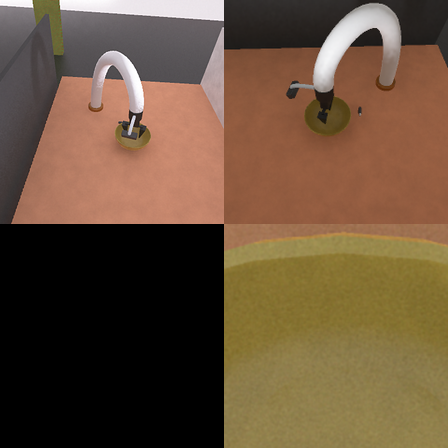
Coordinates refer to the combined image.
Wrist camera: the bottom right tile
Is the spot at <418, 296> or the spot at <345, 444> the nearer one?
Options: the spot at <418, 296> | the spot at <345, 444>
the spot at <418, 296>
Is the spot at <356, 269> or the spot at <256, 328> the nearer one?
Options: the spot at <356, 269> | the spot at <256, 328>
the spot at <356, 269>
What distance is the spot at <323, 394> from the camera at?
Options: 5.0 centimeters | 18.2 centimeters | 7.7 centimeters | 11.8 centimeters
18.2 centimeters
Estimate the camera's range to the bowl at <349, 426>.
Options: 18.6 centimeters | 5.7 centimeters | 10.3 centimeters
18.6 centimeters
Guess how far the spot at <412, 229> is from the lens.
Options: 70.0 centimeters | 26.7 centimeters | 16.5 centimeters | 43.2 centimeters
16.5 centimeters
